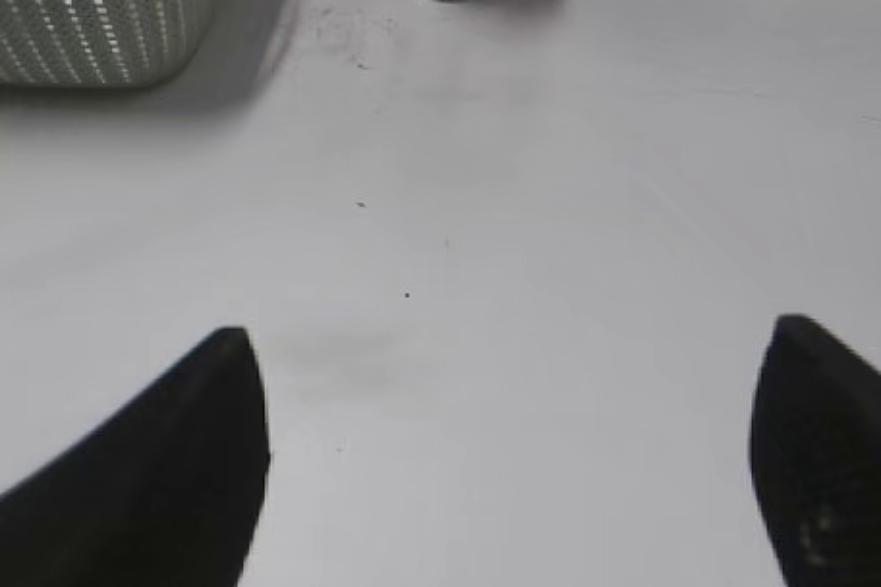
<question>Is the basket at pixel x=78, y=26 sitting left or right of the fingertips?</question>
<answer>Left.</answer>
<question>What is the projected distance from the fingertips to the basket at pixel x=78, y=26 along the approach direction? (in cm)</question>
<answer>27.9 cm.</answer>
